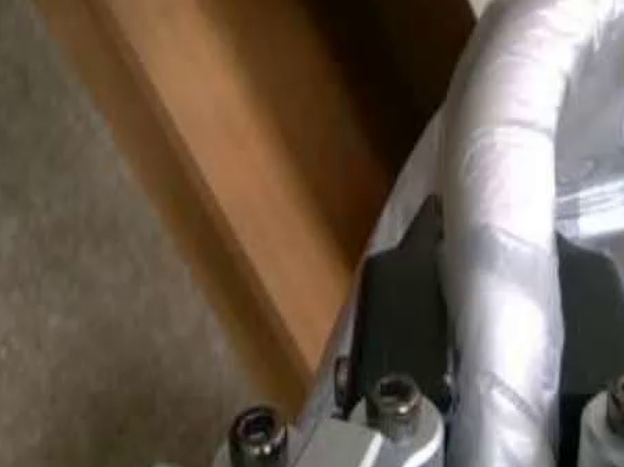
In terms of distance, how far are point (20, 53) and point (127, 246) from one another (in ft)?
0.375

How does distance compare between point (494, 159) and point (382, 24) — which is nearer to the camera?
point (494, 159)

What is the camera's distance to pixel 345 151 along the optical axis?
586 mm

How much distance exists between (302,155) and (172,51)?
0.397ft

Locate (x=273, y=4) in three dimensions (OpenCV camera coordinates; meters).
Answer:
(-0.031, -0.142, 0.564)

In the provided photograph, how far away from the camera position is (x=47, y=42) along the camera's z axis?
0.478 meters

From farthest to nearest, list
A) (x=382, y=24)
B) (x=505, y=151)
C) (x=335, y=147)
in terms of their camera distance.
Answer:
1. (x=382, y=24)
2. (x=335, y=147)
3. (x=505, y=151)

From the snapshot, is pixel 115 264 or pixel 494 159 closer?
pixel 494 159

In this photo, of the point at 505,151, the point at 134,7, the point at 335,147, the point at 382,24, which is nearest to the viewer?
the point at 505,151

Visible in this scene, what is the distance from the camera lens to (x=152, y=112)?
0.463 m

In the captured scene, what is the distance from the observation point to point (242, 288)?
496 millimetres

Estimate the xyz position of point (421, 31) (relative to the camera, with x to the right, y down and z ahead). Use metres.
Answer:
(0.109, -0.152, 0.663)

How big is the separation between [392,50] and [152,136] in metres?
0.292

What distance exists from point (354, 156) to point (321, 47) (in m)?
0.078

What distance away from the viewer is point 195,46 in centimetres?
48.8

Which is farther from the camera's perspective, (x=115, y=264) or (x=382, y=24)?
(x=382, y=24)

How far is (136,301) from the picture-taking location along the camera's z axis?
18.89 inches

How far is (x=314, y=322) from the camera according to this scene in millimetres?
506

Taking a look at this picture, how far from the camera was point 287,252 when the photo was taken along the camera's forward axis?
1.651 ft

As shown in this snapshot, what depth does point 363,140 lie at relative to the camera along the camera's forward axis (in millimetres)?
608

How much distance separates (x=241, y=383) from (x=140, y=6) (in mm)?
217

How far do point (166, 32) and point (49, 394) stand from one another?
189mm

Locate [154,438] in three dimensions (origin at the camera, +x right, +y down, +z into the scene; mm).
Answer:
(-102, 102, 464)
